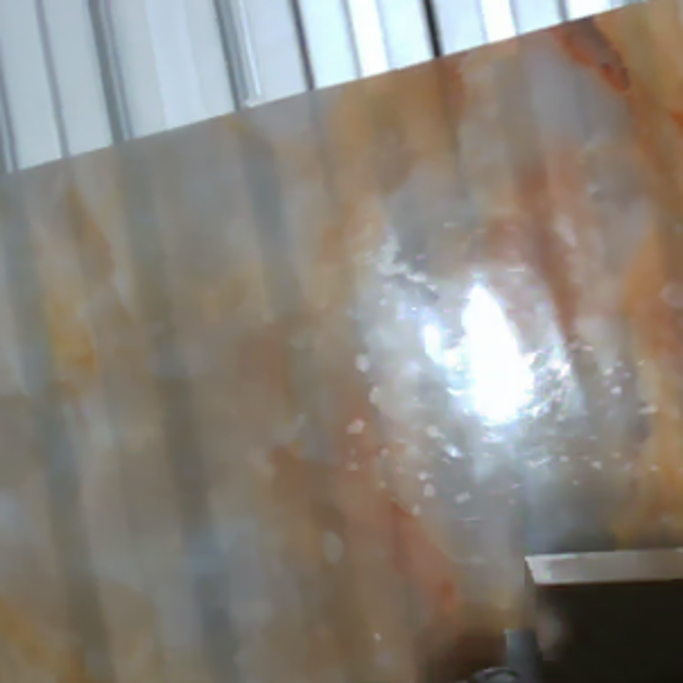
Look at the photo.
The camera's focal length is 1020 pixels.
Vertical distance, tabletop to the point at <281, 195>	0.00 metres
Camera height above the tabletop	0.36 metres
